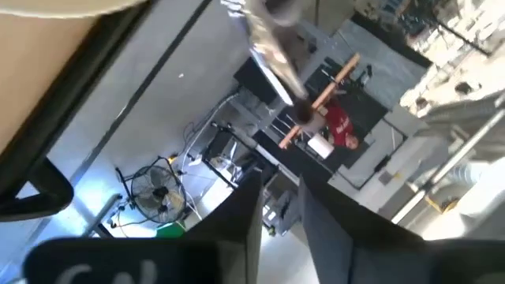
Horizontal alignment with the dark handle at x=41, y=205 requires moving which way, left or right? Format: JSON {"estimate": "left"}
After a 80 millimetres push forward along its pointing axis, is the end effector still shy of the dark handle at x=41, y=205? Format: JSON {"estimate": true}
